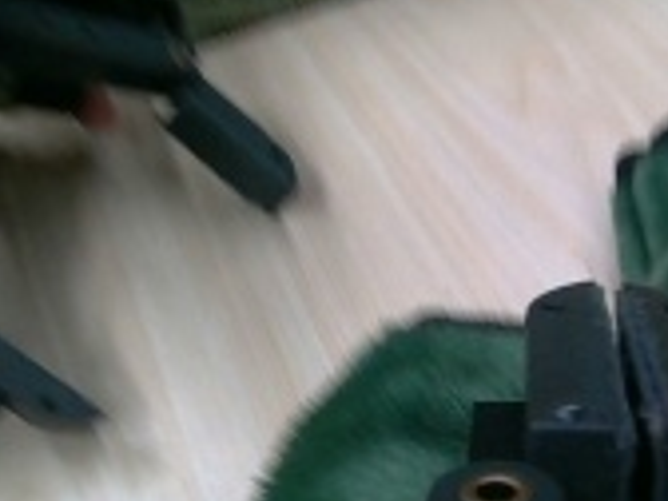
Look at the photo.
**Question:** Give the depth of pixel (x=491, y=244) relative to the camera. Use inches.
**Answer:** 9.6 in

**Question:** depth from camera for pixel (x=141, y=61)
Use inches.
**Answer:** 9.8 in

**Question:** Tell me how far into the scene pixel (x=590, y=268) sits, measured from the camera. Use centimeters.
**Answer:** 23.0 cm

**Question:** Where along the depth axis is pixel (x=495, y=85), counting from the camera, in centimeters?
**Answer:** 28.7 cm

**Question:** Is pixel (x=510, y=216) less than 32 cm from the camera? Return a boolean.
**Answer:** True

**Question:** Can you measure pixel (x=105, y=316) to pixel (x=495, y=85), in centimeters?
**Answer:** 14.0 cm

